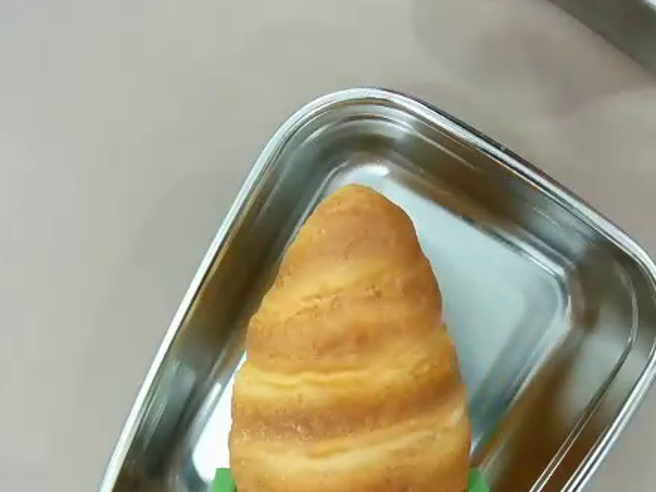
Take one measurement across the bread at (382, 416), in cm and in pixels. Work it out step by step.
Physical size ≈ 5.4 cm
Opposite edges: (234, 406), (467, 423)
Size in the image = √((467 - 234)² + (423 - 406)²) = 234 px
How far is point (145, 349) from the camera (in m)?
0.205
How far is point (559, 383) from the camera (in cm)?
18.1
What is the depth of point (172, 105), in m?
0.184
